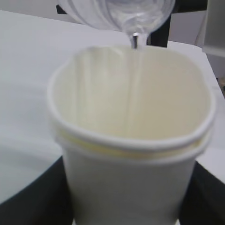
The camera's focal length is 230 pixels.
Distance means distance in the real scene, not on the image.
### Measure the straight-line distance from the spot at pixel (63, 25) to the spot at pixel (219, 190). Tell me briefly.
Looks like 0.52 meters.

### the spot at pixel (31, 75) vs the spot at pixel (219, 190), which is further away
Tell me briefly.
The spot at pixel (31, 75) is further.

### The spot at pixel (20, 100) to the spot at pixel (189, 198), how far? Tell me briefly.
That's roughly 0.26 meters.

